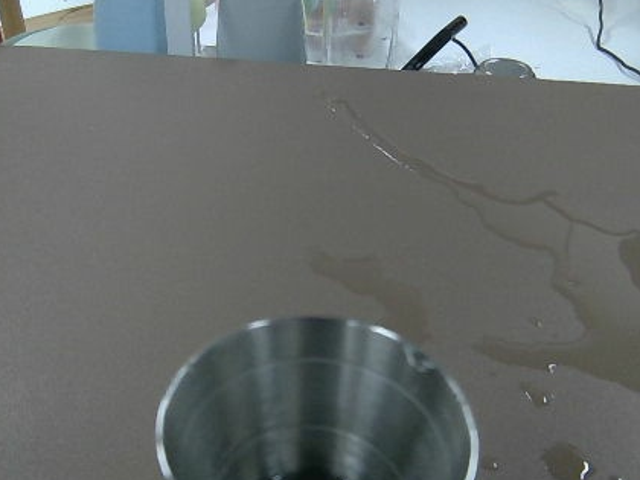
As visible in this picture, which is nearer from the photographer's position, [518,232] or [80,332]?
[80,332]

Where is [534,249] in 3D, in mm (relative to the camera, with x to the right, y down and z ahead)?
(102, 5, 340)

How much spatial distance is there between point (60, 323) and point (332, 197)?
0.153 meters

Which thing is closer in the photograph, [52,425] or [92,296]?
[52,425]

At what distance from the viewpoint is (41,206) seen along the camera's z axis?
35.7cm

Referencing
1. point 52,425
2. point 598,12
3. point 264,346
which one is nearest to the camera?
point 264,346

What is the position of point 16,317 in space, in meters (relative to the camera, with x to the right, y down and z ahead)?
(-0.126, 0.032, 0.289)

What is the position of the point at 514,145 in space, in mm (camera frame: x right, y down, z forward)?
(114, -55, 426)

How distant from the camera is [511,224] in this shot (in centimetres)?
35.7

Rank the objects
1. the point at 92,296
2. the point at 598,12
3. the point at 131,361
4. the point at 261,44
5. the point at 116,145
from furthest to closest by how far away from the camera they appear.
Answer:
the point at 598,12, the point at 261,44, the point at 116,145, the point at 92,296, the point at 131,361

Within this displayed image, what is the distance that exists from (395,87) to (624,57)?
0.474 metres

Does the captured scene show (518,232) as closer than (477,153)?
Yes

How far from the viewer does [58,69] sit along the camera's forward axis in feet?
1.637

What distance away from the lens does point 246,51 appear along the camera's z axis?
552mm

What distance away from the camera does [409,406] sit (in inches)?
4.70

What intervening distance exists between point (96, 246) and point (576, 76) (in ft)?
2.039

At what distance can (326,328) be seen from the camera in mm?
122

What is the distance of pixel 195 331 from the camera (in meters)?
0.286

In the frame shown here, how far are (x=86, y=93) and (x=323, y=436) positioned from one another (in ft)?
1.292

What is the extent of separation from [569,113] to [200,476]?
1.341 ft

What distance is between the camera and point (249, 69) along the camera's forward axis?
507 millimetres

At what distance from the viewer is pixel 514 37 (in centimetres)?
88.3

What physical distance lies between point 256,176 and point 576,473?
0.226 metres
